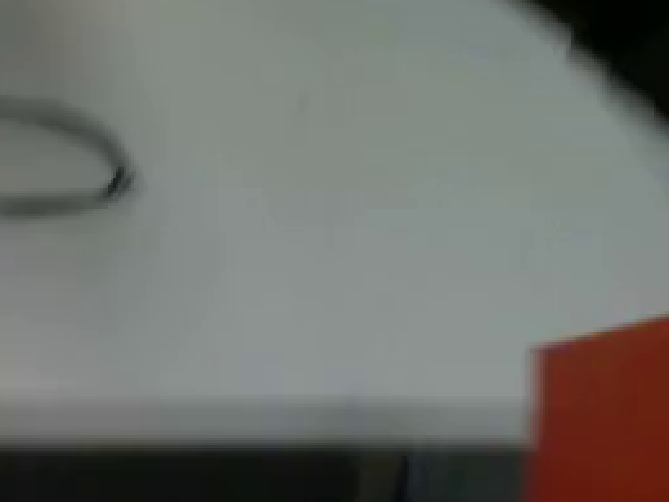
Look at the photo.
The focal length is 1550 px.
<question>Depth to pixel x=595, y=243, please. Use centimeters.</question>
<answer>Maybe 92.4 cm.</answer>
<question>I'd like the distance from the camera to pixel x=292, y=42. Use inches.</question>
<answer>Maybe 40.8 in.</answer>
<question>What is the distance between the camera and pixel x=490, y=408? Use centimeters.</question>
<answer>Looks like 78.5 cm.</answer>
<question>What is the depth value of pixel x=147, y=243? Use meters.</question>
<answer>It's roughly 0.836 m from the lens.</answer>
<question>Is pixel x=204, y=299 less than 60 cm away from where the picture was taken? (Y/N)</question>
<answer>N</answer>
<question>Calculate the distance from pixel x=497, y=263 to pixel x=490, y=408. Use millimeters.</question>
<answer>I'd say 129 mm.</answer>
